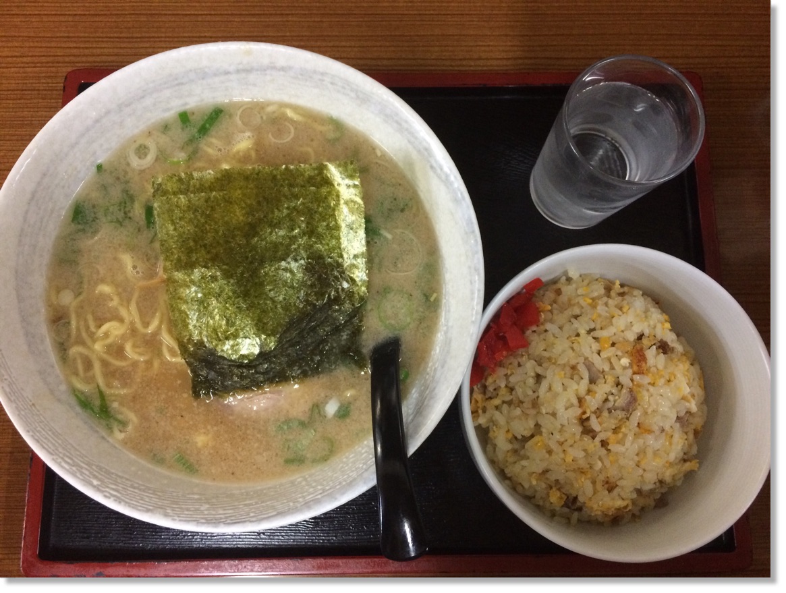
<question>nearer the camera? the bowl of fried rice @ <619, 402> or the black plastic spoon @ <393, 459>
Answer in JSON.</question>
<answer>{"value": "black plastic spoon"}</answer>
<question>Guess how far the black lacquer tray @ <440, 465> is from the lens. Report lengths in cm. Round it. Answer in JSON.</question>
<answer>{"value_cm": 34}</answer>
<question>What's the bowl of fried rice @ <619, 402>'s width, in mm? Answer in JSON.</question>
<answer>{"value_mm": 152}</answer>
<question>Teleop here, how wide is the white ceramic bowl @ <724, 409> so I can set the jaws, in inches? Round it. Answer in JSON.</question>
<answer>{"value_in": 6}</answer>
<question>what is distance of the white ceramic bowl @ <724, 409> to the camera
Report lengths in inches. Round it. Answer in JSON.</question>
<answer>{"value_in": 13}</answer>
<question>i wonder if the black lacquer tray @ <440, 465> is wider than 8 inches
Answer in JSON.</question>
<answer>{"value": true}</answer>
